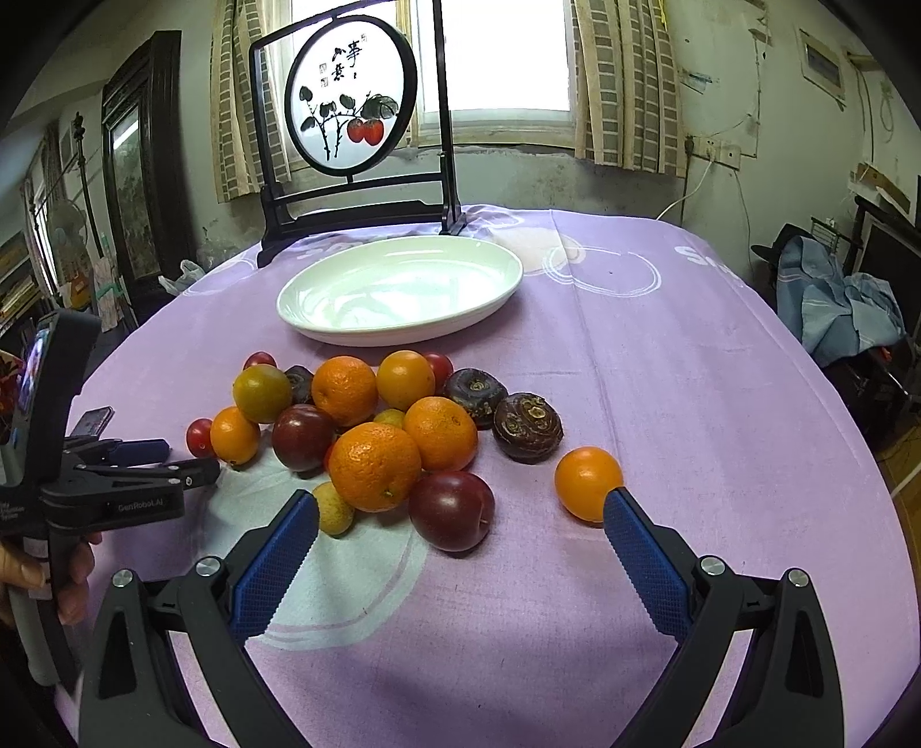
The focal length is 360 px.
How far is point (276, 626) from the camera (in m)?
0.127
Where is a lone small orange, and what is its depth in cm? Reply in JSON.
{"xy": [588, 482], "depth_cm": 15.7}
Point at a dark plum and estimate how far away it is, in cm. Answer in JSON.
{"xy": [452, 510], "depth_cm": 14.6}
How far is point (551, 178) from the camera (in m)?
0.965
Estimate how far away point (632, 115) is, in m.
0.637
